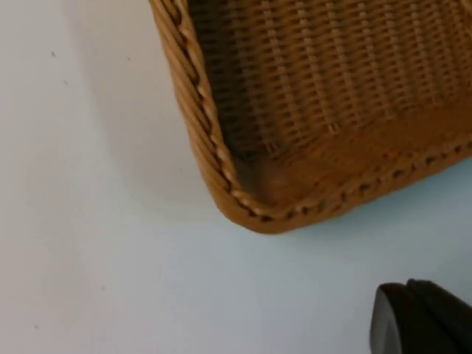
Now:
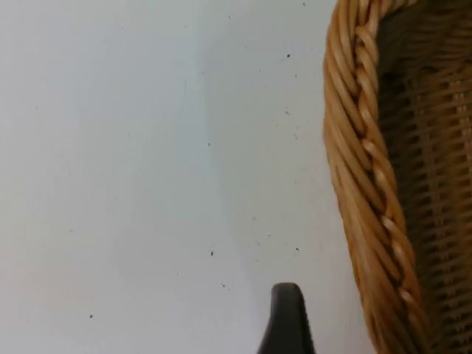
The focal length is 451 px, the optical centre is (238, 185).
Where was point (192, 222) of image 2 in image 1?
[36, 29]
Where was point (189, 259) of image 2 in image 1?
[35, 59]
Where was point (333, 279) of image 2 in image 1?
[161, 87]
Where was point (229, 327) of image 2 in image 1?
[75, 117]
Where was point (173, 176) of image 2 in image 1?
out of view
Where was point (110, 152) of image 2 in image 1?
out of view
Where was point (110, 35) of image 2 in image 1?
out of view
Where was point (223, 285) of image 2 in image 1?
[67, 84]
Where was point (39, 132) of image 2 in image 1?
out of view
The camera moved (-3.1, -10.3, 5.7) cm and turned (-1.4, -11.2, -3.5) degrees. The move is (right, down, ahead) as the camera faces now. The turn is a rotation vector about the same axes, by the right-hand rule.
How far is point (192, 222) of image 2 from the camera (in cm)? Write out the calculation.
Same point in image 1: (36, 29)
Lens distortion: small
Corrected for the turn = (36, 29) rotated by (1.4, 11.2, 3.5) degrees = (143, 18)
Disparity in y = 18 - 222 = -204 px
Pixels from centre = 18 - 185 = -167 px
Depth = (focal length * move down - pixels from centre * move ahead) / disparity = (451 * (-10.3) - (-167) * 5.7) / (-204) = (-4645.3 - (-951.9)) / (-204) = -3693.4 / (-204) = 18.1 cm
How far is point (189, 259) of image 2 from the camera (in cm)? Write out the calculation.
Same point in image 1: (35, 59)
Lens distortion: small
Corrected for the turn = (35, 59) rotated by (1.4, 11.2, 3.5) degrees = (140, 46)
Disparity in y = 46 - 259 = -213 px
Pixels from centre = 46 - 185 = -139 px
Depth = (focal length * move down - pixels from centre * move ahead) / disparity = (451 * (-10.3) - (-139) * 5.7) / (-213) = (-4645.3 - (-792.3)) / (-213) = -3853 / (-213) = 18.1 cm
